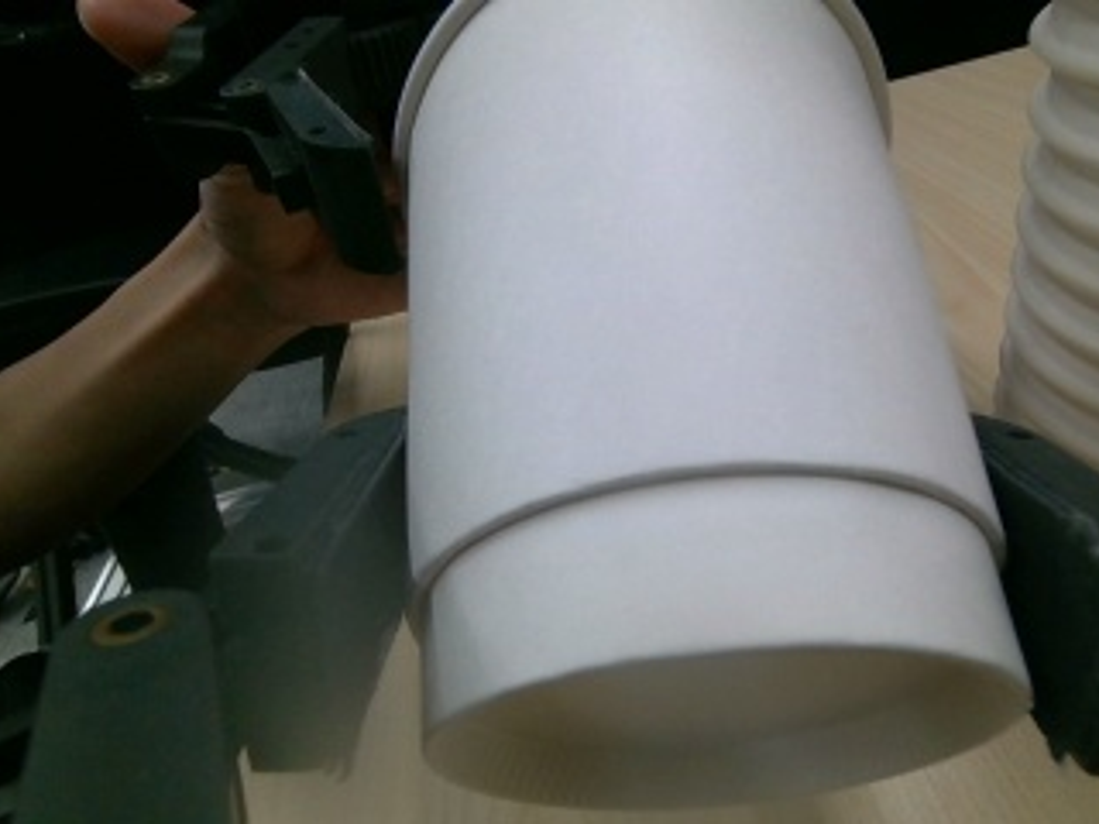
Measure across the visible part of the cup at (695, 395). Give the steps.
Physical size ≈ 5.5 cm
Endpoints: (410, 413), (955, 379)
Apparent size = √((955 − 410)² + (413 − 379)²) = 546 px
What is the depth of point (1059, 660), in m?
0.07
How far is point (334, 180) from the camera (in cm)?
11.4
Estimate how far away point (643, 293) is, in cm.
6.5
